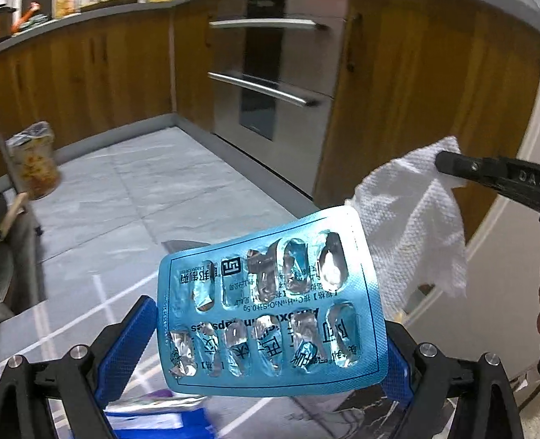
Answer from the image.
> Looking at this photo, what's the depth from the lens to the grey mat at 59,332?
Approximately 10.1 in.
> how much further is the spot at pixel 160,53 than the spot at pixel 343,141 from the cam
The gap is 19.0 in.
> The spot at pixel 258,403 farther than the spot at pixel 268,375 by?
Depth difference is 6.4 in.
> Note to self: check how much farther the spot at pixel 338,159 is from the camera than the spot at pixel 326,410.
15.8 in farther.
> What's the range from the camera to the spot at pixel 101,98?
It's about 40.1 in away.
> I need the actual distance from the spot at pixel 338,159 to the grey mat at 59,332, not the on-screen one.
~27.7 in
